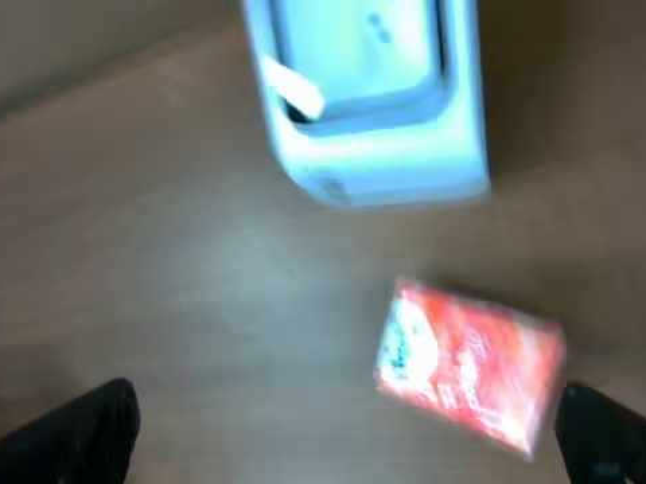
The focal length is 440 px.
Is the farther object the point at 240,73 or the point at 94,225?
the point at 94,225

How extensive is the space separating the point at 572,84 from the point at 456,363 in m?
0.147

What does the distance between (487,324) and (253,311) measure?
0.479 ft

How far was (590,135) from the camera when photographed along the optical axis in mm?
202

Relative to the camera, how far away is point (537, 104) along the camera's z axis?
213mm

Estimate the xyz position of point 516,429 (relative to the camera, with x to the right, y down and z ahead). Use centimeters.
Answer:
(8.3, 8.1, 18.3)

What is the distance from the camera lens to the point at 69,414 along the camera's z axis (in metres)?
0.076

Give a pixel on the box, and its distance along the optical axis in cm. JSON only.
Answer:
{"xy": [473, 363], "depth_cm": 19.2}

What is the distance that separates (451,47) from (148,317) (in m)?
0.262

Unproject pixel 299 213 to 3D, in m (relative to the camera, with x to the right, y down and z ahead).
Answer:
(-0.014, -0.018, 0.267)

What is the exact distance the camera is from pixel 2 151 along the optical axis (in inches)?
15.59

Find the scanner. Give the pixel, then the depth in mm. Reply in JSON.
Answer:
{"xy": [365, 106], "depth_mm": 181}

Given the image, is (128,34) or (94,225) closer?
(128,34)

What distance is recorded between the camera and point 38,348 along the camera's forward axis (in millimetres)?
362

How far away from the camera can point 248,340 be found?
27.8 centimetres

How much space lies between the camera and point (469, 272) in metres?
0.223

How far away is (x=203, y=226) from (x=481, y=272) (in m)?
0.180

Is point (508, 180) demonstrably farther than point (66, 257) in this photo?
No

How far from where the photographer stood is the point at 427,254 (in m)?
0.233
